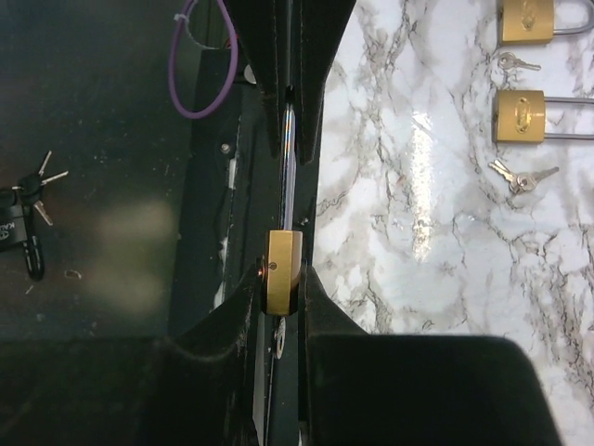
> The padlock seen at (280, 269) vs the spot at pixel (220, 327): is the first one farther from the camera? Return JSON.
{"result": true}
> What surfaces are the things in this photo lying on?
They are lying on a white marble-patterned surface with grey veins and a dark, shiny surface.
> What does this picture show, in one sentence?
It shows a gripper holding a brass padlock, with other padlocks and keys lying on the surfaces around it.
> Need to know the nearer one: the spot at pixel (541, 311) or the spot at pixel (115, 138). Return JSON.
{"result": "spot at pixel (541, 311)"}
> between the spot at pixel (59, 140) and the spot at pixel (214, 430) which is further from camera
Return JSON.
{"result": "spot at pixel (59, 140)"}
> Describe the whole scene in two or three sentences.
A black gripper holds a brass-coloured padlock, with its long metal shackle pointing up the image. On the right, two more brass padlocks lie on a white marble-patterned surface with small keys near them. On the left is a dark surface with a bunch of keys on it, and a purple loop is near the top.
